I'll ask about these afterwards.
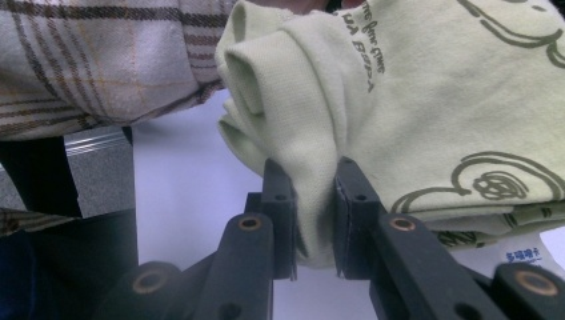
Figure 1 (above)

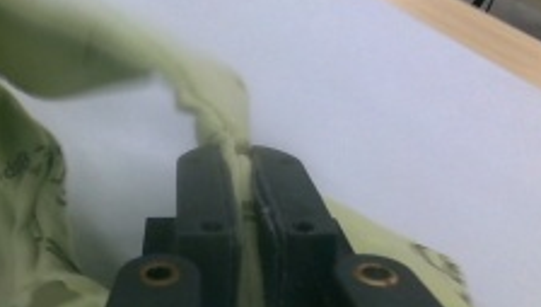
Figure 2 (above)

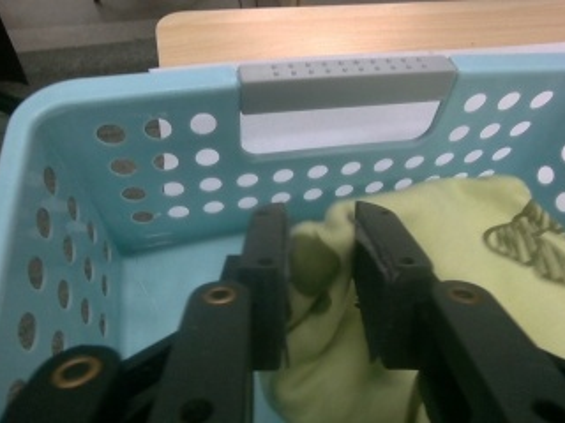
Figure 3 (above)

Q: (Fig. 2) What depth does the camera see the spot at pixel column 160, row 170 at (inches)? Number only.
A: 10
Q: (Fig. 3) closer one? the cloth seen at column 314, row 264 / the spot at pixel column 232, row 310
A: spot at pixel column 232, row 310
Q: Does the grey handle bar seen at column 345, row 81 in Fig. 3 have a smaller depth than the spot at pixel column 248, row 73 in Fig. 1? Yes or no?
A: No.
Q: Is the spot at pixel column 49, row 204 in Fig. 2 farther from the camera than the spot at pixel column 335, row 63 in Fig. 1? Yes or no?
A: Yes.
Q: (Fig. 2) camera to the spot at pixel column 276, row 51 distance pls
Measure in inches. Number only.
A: 13
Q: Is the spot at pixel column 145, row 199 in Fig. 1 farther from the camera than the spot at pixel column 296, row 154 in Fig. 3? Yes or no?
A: Yes.
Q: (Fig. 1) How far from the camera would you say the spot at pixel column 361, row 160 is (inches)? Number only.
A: 5
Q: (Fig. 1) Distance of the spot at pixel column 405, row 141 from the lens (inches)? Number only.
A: 5
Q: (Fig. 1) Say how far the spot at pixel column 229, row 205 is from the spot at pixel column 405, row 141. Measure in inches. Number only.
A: 6
